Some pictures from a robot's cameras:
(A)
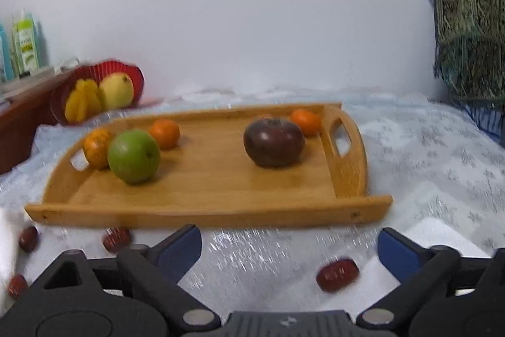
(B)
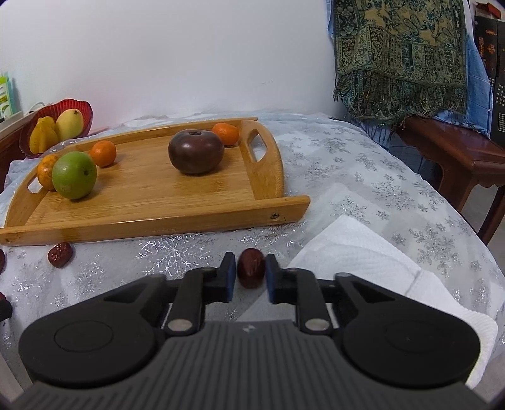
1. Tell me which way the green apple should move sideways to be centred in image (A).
right
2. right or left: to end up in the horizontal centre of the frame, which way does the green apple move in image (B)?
right
